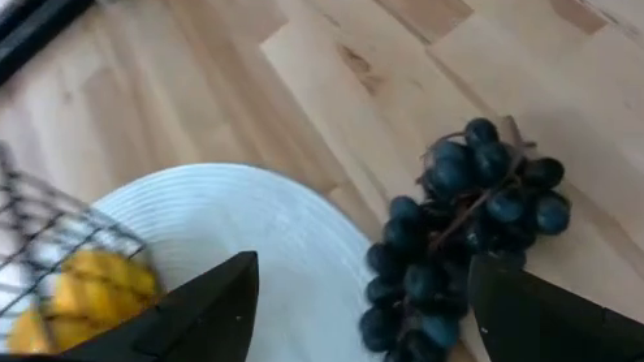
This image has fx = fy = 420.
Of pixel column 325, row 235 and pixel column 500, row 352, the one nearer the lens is pixel column 500, row 352.
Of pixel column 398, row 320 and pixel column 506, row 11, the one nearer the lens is pixel column 398, row 320.
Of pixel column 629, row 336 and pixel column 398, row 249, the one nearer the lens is pixel column 629, row 336.
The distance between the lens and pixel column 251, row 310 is 9.7 centimetres.
